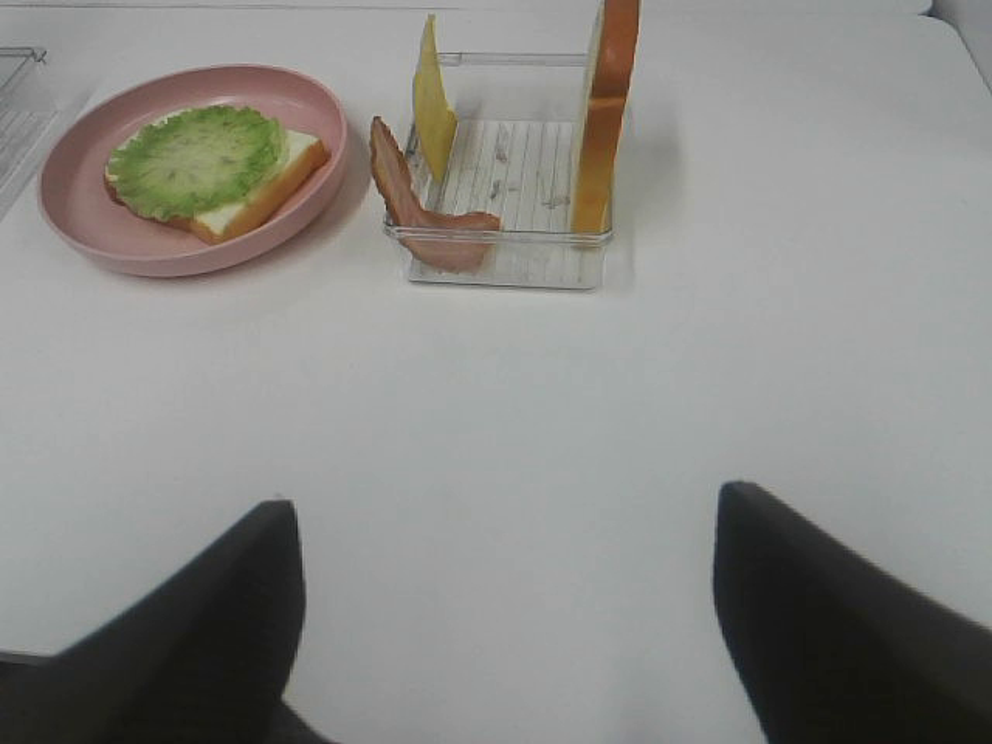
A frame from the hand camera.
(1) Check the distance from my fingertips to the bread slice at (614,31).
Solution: ~36.1 cm
